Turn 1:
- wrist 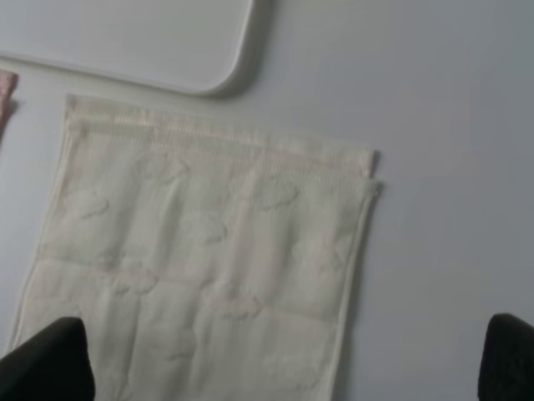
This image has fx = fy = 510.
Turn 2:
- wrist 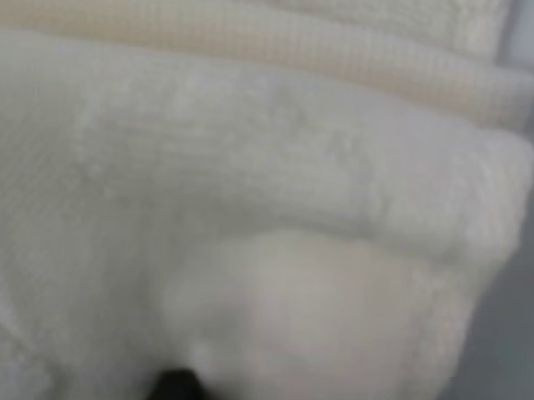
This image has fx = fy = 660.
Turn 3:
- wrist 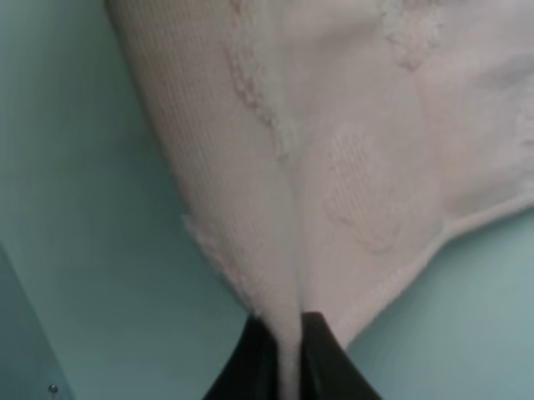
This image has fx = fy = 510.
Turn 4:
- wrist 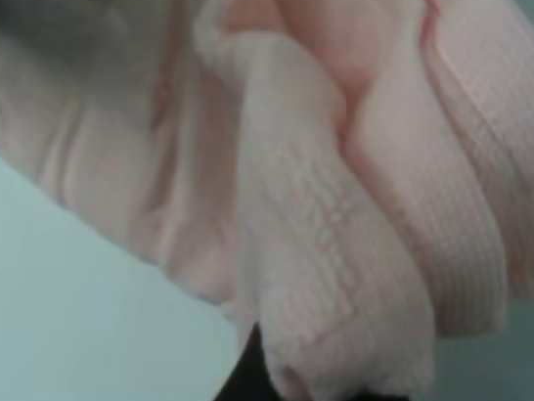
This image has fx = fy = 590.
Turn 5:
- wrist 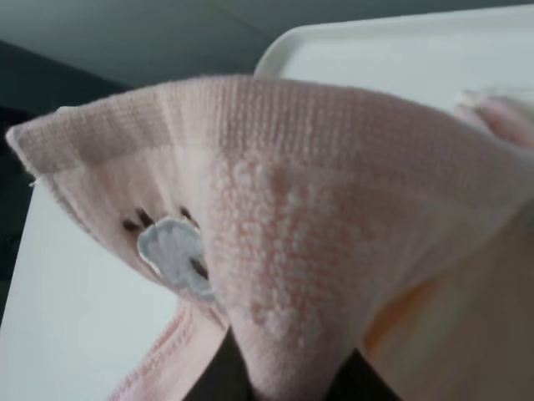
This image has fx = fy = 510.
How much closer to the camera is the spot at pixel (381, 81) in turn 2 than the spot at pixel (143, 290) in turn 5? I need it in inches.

11.1 inches

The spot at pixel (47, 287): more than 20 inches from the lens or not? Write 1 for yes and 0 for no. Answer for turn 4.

0

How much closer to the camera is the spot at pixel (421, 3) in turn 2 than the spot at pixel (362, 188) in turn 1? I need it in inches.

11.2 inches

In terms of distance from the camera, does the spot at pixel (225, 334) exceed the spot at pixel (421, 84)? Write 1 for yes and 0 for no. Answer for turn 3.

1

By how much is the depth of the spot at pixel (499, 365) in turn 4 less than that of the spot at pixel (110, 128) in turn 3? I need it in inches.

1.1 inches

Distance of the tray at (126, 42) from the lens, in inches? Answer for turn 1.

~16.9 inches

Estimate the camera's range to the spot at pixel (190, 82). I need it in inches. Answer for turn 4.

~6.9 inches

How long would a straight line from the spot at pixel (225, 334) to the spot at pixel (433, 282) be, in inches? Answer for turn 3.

~3.6 inches

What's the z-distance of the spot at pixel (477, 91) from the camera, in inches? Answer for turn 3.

~7.2 inches

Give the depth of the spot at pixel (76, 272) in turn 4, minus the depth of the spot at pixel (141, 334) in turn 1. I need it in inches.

-6.6 inches

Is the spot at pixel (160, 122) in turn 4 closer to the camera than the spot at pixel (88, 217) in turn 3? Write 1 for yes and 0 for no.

1

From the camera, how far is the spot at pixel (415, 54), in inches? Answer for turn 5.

~10.0 inches

